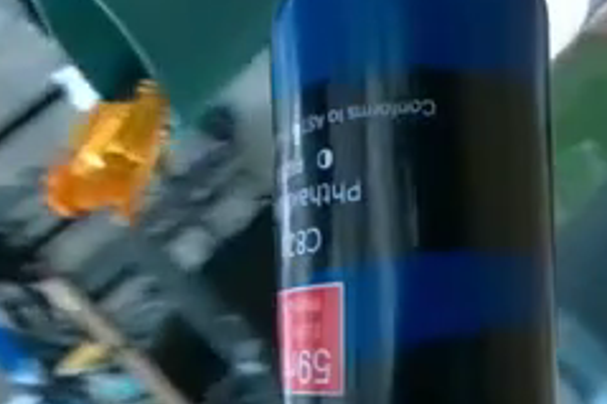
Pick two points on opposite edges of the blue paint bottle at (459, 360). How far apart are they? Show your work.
Physical span ≈ 3.1 cm
Endpoints: (281, 365), (555, 358)
Apparent span = sqrt((555 - 281)^2 + (365 - 358)^2) = 274 px
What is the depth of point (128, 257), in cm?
289.0
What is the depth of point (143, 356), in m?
3.01
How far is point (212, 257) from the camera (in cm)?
269.1
